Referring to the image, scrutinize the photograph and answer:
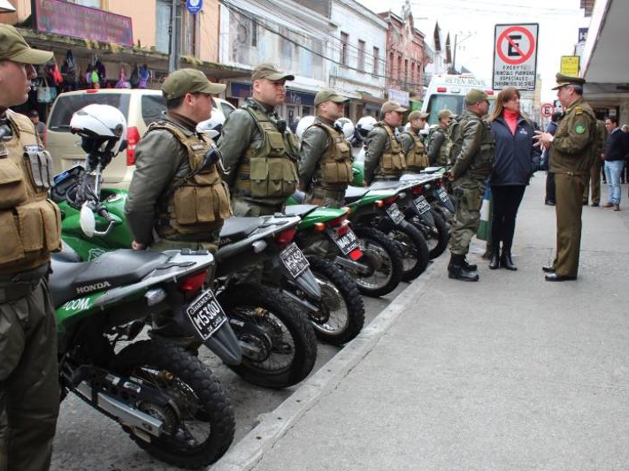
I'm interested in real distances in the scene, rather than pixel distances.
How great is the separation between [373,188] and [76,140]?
197 inches

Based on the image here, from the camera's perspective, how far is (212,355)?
195 inches

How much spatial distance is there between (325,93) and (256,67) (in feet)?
3.89

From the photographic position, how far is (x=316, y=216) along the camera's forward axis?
5.37 meters

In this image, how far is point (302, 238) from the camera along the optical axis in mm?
5468

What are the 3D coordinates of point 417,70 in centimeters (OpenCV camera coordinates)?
(776, -1251, 5309)

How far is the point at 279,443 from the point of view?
3.49m

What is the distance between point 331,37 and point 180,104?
32.2 metres

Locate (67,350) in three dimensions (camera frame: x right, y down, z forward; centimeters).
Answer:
(-119, 55, 336)

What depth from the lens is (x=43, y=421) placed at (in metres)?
2.75

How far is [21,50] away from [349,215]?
4517mm

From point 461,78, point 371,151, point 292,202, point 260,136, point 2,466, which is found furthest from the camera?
point 461,78

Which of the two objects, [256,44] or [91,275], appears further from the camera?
[256,44]

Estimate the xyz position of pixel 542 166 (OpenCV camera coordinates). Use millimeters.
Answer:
(3275, -990, 10103)

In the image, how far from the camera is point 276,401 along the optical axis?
13.8 ft

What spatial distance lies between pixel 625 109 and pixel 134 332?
35.1m

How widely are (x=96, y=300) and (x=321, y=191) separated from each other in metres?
3.44

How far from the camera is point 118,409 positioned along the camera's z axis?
10.5 ft

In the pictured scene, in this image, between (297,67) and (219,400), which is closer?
(219,400)

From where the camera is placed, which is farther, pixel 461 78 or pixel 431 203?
pixel 461 78

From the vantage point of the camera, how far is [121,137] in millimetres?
4770

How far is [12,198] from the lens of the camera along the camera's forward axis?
8.06 feet

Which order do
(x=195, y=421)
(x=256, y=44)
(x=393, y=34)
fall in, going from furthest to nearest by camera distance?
(x=393, y=34) → (x=256, y=44) → (x=195, y=421)
